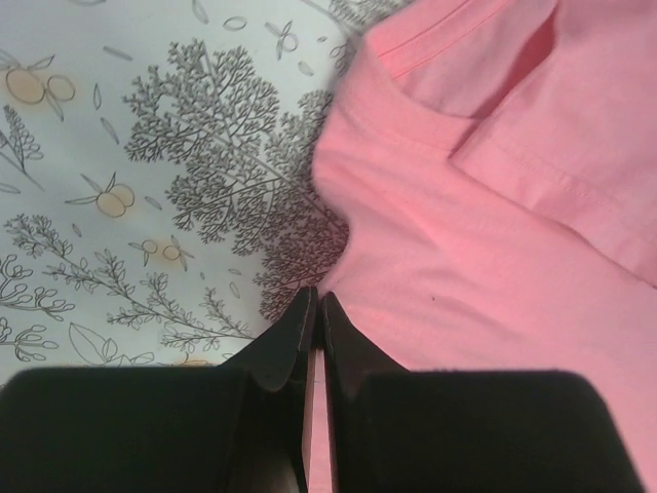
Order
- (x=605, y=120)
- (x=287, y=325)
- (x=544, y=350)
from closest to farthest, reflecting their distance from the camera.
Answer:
1. (x=287, y=325)
2. (x=605, y=120)
3. (x=544, y=350)

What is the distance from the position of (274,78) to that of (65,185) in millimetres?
90

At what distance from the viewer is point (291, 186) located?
171mm

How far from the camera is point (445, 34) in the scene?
6.10 inches

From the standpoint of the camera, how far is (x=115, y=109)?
145 mm

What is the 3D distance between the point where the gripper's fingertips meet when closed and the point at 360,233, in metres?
0.046

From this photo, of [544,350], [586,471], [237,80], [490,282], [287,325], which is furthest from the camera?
[544,350]

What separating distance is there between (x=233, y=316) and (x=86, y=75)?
0.114m

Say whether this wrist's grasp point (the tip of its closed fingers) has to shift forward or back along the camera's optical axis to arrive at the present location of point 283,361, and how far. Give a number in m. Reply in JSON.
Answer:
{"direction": "back", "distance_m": 0.069}

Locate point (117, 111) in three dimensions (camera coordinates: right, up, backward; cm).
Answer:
(-7.4, 5.0, -14.5)

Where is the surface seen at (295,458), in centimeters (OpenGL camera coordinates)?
(-0.4, -3.3, -6.4)

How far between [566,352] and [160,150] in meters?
0.262

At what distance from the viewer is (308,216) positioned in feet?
0.586

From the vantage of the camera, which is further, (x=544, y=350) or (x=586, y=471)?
(x=544, y=350)

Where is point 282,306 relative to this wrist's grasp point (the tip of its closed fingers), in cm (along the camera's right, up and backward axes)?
(-1.7, -0.9, -4.7)

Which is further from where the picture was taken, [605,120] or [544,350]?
[544,350]

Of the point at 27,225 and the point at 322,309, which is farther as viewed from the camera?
the point at 27,225

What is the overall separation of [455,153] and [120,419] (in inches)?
6.72

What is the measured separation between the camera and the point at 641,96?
0.180 meters

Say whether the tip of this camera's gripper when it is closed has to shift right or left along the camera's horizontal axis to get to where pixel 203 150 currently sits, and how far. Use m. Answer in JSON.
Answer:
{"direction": "left", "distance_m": 0.044}

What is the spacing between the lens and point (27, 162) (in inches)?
5.76

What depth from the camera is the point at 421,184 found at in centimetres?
17.9

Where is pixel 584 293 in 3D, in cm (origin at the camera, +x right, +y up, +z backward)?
(15.4, -2.5, -23.3)

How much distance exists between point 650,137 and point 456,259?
0.109 metres

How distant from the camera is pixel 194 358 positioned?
0.652ft

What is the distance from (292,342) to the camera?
92 mm

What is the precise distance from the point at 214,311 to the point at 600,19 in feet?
0.666
